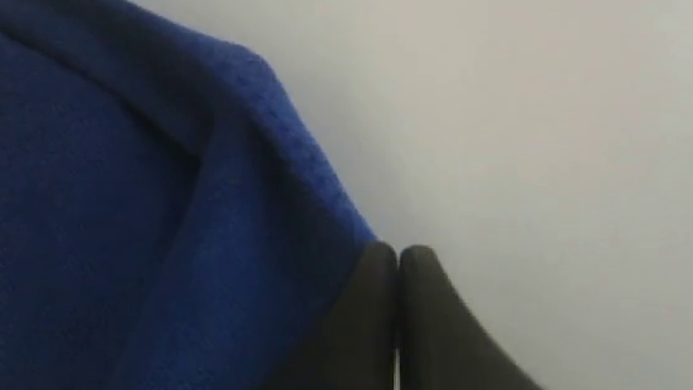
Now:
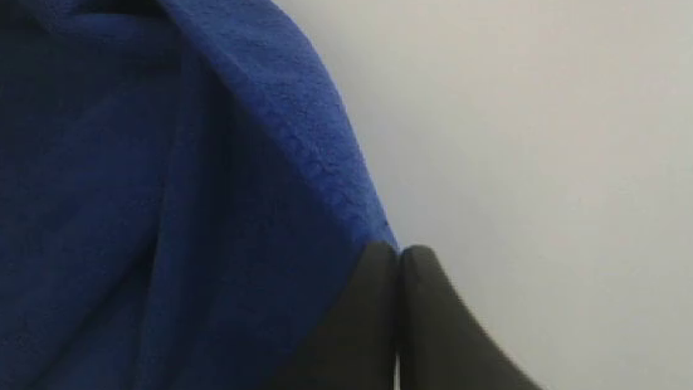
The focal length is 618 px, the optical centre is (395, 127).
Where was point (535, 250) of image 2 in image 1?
[505, 334]
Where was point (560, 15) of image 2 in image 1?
out of view
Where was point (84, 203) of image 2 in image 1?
out of view
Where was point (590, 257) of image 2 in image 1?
[586, 336]
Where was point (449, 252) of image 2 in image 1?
hidden
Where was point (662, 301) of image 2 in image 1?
out of view
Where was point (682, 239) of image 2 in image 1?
out of view
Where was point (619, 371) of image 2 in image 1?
out of view
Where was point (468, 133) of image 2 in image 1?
[397, 172]
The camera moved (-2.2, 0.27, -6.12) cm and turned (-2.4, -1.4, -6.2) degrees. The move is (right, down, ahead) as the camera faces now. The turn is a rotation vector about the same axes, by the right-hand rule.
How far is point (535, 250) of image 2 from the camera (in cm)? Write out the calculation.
Same point in image 1: (505, 334)
Lens distortion: small
With the camera's turn undone = (505, 334) rotated by (2.4, 1.4, 6.2) degrees = (498, 318)
Disparity in y = 318 - 250 = 68 px
Pixels from centre = 318 - 127 = 191 px
Depth = (focal length · move down - pixels from centre · move ahead) / disparity = (618 · 0.27 - 191 · (-6.12)) / 68 = (166.86 - (-1168.92)) / 68 = 1335.78 / 68 = 19.6 cm
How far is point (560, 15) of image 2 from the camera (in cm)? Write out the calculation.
Same point in image 1: out of view, so can't triangulate
Depth ≈ 22.4 cm
